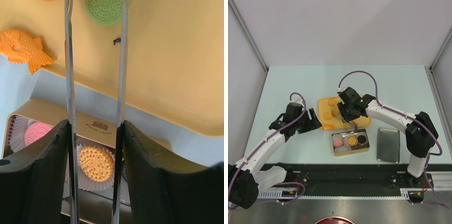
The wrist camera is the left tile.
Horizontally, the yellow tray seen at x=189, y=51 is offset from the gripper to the right.
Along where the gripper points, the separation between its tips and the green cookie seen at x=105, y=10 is 4.5in.
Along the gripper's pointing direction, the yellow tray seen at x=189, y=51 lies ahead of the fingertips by 3.5in.
